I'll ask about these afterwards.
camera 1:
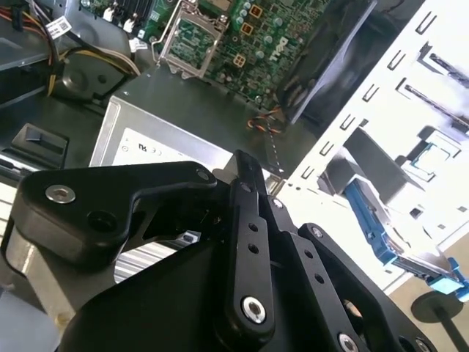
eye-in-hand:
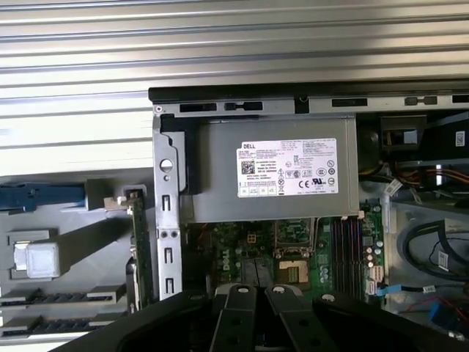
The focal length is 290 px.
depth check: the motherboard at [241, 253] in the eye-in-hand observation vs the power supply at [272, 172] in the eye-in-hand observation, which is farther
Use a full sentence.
From the camera's viewpoint, the farther of the motherboard at [241, 253] in the eye-in-hand observation and the power supply at [272, 172] in the eye-in-hand observation is the motherboard.
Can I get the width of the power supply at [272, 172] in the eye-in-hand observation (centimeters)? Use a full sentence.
The power supply at [272, 172] in the eye-in-hand observation is approximately 7.9 cm in width.
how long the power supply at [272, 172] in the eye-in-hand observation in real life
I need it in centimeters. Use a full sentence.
The length of the power supply at [272, 172] in the eye-in-hand observation is about 12.2 cm.
